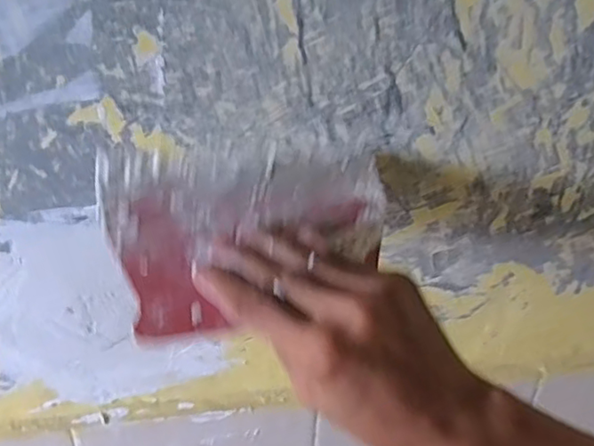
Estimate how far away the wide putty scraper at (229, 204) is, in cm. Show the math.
Edge pixels: (98, 215), (385, 215)
Physical span: about 16.8 cm
Span in the image = 385 - 98 = 287 px
Focal length: about 620 px
Distance = focal length * physical span / span in the image = 620 * 16.8 / 287 = 36.3 cm
